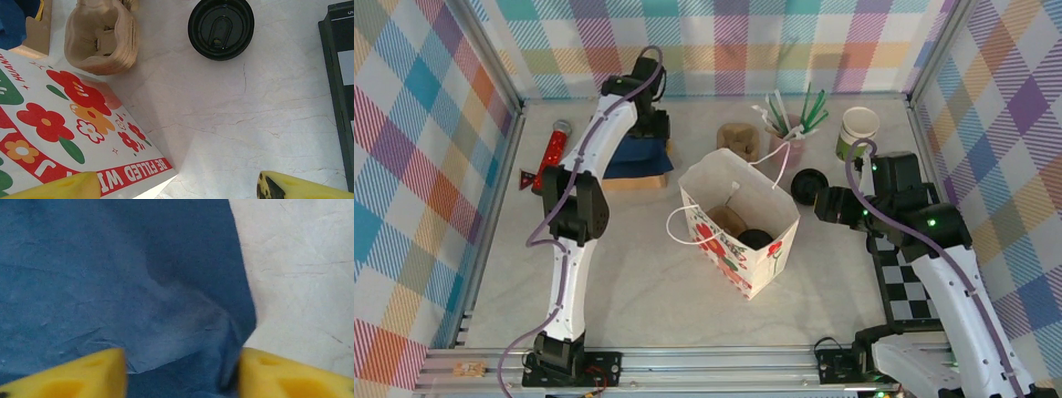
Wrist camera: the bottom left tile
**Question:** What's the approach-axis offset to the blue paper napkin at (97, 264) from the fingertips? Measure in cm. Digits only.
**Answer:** 6.2

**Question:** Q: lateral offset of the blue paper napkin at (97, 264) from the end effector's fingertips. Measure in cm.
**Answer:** left: 4.3

